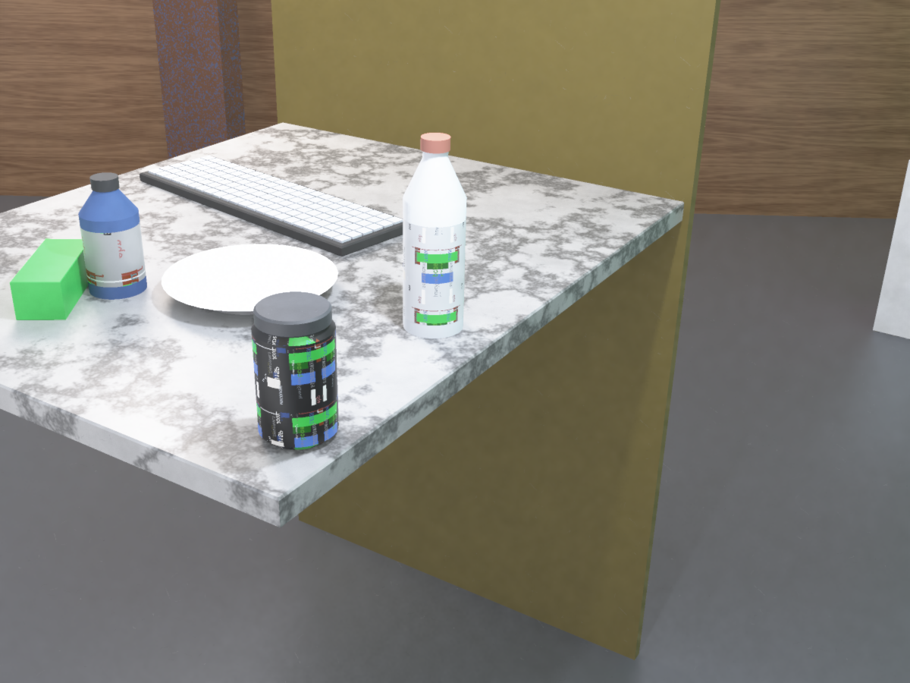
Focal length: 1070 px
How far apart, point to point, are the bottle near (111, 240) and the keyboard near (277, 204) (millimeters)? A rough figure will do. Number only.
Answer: 322
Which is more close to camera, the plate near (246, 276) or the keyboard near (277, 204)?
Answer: plate
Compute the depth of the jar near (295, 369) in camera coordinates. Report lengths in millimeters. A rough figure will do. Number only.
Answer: 890
